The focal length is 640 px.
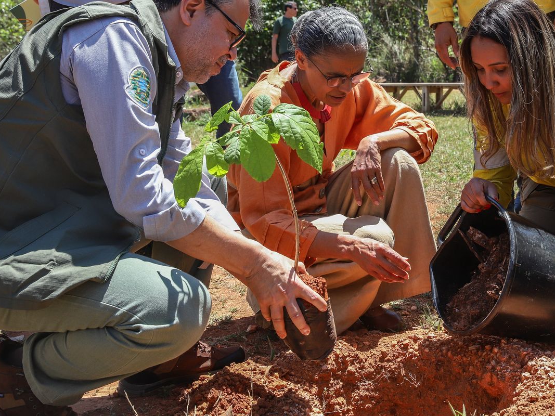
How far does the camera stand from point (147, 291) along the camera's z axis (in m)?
1.72

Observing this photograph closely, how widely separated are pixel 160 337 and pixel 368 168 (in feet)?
3.51

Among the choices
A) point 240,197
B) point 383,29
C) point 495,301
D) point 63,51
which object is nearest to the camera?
point 63,51

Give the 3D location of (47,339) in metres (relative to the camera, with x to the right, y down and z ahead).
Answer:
(-0.61, 0.35, 1.75)

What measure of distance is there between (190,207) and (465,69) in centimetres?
121

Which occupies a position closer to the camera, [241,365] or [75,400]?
[75,400]

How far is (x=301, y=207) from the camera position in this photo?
8.48ft

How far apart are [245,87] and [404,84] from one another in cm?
476

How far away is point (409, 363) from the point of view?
7.44 ft

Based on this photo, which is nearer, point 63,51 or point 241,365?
point 63,51

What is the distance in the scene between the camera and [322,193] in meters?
2.68

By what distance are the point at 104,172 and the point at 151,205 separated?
5.9 inches

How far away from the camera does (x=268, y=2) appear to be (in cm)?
1528

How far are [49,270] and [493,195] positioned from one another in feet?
5.08

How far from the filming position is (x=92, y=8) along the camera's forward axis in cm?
171

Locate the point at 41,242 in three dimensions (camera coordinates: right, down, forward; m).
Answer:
(-0.61, 0.09, 1.67)

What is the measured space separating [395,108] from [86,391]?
5.61 feet

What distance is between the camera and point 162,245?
2.14 metres

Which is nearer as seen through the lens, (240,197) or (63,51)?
(63,51)

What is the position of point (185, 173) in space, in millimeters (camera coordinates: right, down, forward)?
(-232, -86, 1635)

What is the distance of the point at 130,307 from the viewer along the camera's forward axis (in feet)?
5.53

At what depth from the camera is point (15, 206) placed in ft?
5.64

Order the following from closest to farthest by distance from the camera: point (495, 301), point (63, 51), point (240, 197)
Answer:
point (63, 51), point (495, 301), point (240, 197)
